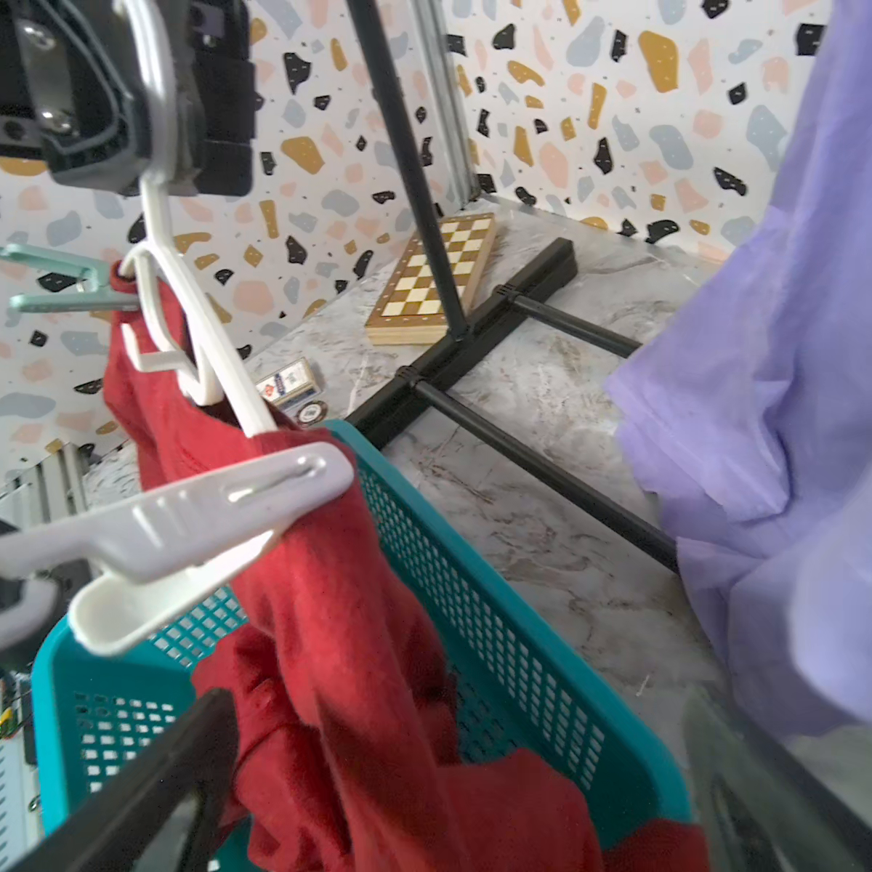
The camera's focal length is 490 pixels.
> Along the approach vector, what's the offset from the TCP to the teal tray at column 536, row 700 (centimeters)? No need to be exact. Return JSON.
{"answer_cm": 13}
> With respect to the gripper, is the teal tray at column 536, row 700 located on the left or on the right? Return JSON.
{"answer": "right"}
